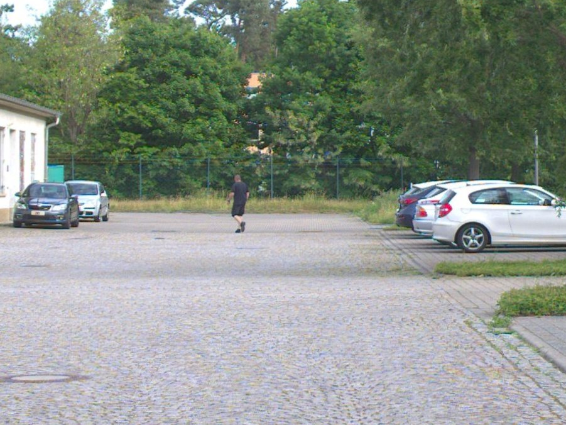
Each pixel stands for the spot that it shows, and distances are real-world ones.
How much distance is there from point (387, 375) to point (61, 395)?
2.82 m

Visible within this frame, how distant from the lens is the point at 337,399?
15.0 meters

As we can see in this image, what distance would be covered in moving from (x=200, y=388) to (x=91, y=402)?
4.06ft

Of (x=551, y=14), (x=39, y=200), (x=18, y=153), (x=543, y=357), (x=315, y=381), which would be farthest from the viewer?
(x=18, y=153)

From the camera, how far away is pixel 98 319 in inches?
951

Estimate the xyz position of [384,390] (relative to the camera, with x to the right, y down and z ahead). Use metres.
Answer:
(0.74, 1.29, 15.71)

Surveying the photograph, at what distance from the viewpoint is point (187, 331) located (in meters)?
21.9

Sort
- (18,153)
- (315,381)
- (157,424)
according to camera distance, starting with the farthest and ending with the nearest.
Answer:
(18,153) > (315,381) > (157,424)

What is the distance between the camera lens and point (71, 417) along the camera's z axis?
551 inches

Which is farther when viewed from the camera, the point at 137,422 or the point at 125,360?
the point at 125,360

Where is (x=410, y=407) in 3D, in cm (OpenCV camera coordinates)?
(86, 130, 1450)

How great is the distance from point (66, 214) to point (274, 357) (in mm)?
49375

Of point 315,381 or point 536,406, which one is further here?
point 315,381

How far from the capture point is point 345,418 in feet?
45.2

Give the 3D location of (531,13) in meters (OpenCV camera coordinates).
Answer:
(3.63, -2.89, 31.41)

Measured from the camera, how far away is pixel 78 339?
2120 cm

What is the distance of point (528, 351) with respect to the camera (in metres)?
19.1

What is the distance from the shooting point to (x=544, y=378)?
55.0 feet

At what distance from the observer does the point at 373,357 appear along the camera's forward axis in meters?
18.5

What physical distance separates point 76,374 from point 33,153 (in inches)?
2349

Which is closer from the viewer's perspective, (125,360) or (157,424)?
(157,424)

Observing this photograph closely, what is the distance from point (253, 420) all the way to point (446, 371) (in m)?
3.81

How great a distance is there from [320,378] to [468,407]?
2332 mm
